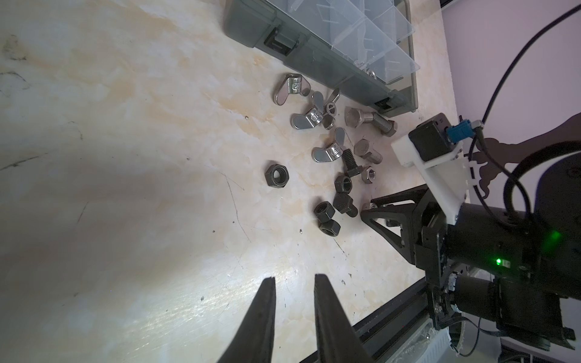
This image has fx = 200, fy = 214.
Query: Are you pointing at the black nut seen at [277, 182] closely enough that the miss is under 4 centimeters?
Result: Yes
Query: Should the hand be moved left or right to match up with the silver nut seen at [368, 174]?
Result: I'd say right.
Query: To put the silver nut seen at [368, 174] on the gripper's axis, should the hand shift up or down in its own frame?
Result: It's down.
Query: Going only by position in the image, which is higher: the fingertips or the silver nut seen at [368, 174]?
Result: The silver nut seen at [368, 174] is higher in the image.
